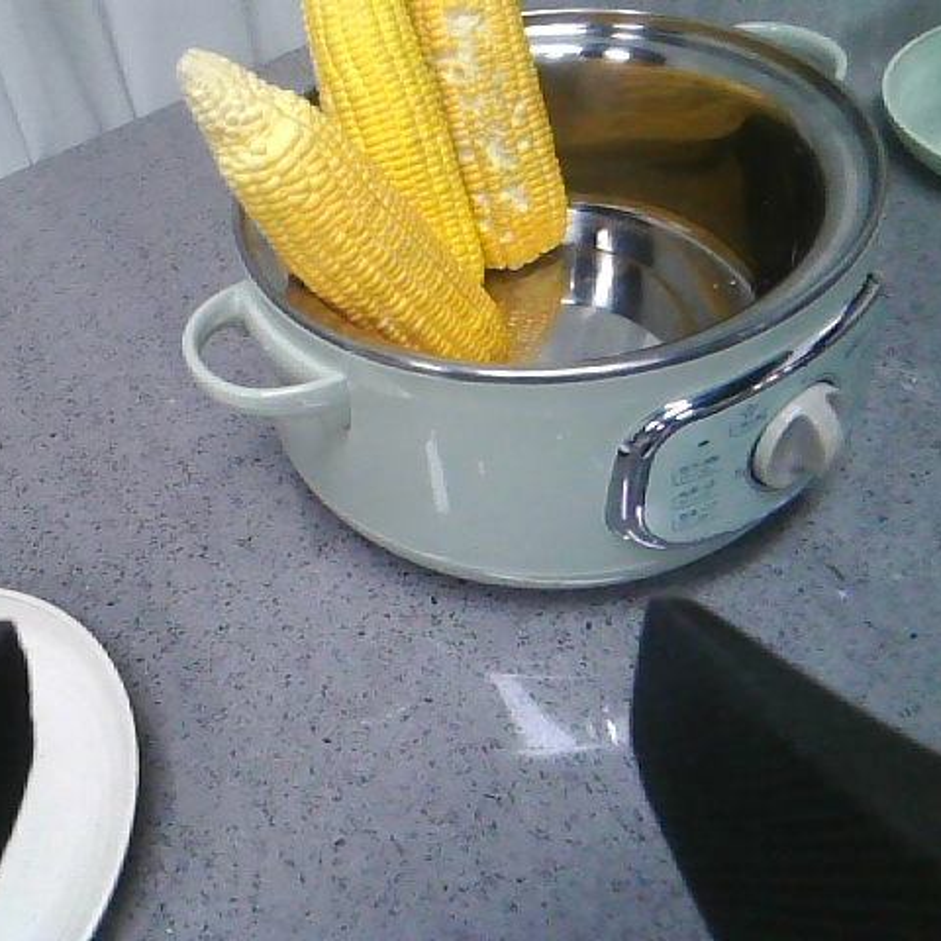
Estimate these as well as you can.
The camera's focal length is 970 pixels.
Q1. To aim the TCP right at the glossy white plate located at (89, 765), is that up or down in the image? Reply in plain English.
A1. The gripper should go down.

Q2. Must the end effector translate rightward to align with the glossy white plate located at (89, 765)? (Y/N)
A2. N

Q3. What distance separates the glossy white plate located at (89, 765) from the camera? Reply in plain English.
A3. About 36.4 cm.

